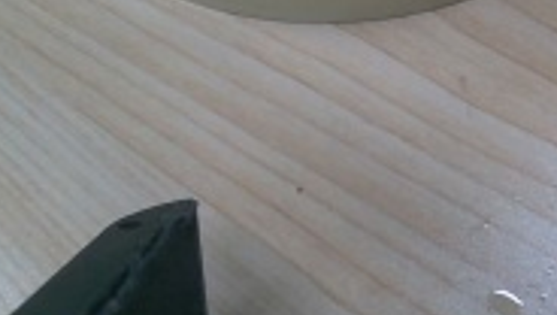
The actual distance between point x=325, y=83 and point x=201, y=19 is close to 31 mm.
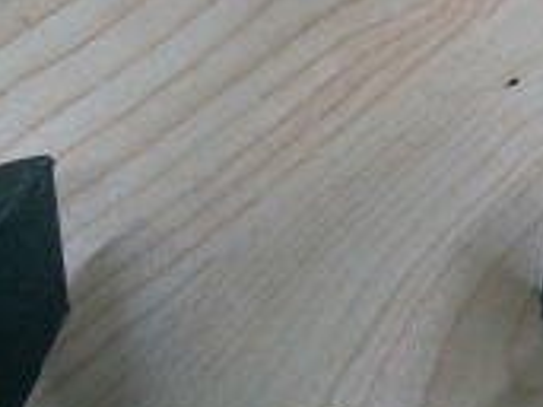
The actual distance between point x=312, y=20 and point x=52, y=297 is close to 71 mm.
